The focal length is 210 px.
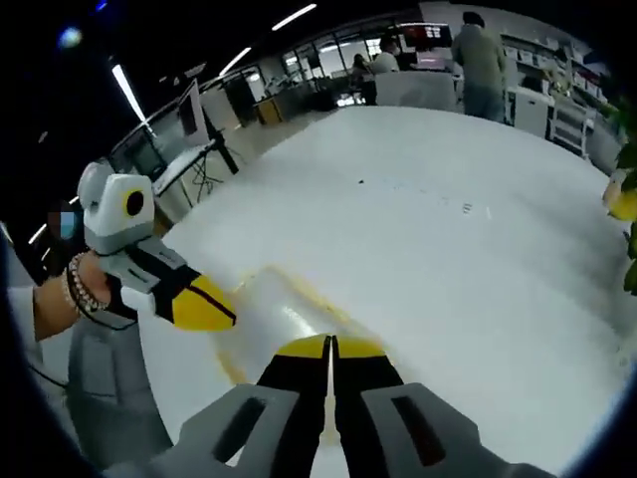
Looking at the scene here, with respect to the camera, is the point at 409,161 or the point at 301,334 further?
the point at 409,161

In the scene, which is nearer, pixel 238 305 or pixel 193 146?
pixel 238 305

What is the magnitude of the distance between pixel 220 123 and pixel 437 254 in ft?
20.175

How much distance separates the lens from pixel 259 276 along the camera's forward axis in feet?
1.046

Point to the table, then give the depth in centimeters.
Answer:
(418,209), 31.9 centimeters

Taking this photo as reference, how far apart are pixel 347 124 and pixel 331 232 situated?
1.898 ft

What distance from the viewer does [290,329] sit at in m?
0.245

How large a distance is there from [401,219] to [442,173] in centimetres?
16.4

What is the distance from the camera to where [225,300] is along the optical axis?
0.518 feet

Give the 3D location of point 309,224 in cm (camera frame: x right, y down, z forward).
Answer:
(-3.2, -3.1, 36.9)

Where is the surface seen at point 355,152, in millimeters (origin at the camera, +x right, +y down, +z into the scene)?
(75, -236, 517)

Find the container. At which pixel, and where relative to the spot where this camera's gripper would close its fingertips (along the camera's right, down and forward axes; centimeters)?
[284,304], offset (-6.9, 2.8, 14.5)

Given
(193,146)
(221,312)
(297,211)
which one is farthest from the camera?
(193,146)

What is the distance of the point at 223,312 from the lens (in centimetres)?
14.2

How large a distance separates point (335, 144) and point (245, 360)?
1.948 feet

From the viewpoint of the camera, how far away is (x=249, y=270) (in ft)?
1.099

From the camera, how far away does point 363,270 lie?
0.274 m

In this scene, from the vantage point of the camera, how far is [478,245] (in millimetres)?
240

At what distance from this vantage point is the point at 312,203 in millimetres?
409
